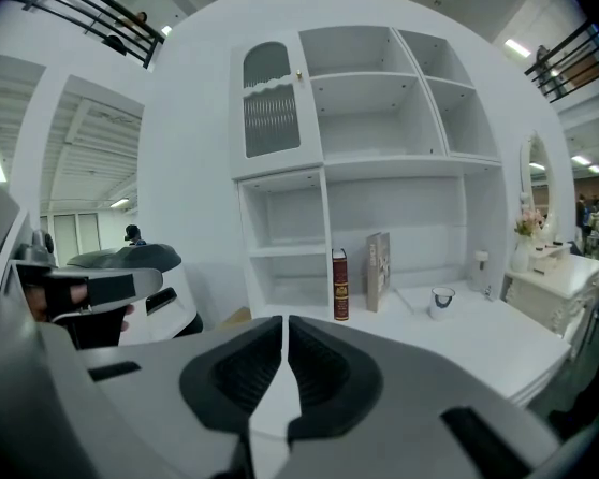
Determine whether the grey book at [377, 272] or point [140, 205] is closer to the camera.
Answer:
The grey book at [377, 272]
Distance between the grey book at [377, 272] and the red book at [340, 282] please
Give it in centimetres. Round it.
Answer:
~14 cm
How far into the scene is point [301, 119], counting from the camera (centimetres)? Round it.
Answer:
~43 cm
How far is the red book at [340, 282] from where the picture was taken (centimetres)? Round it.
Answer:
~51 cm
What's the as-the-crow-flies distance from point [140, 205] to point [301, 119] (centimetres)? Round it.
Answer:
~140 cm
